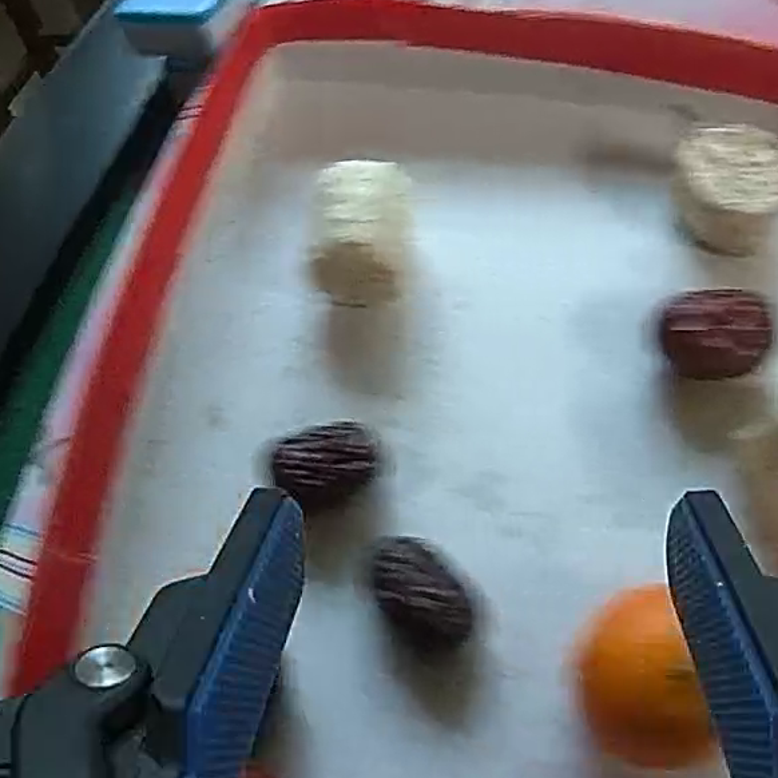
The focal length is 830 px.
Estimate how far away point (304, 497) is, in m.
0.17
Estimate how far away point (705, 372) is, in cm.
18.2
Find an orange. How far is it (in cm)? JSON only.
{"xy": [639, 695], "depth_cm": 12.7}
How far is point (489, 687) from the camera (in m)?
0.15
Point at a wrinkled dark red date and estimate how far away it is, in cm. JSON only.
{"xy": [713, 333], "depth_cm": 17.9}
